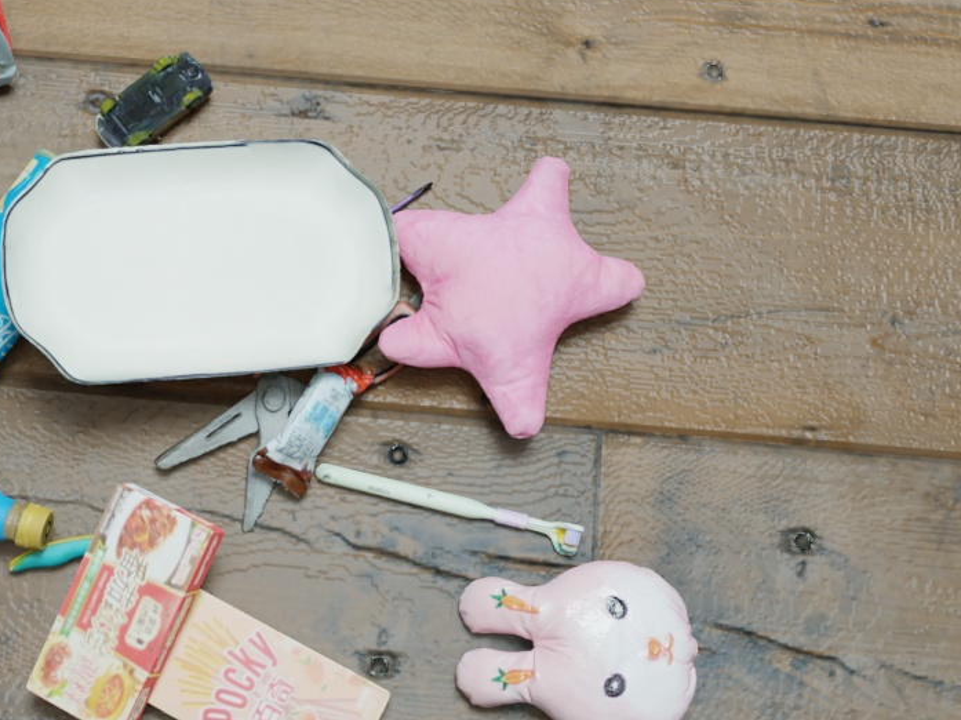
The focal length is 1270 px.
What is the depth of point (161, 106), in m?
0.912
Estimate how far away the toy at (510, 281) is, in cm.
88.5
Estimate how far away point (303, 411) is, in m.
0.889
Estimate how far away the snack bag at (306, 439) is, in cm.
87.6
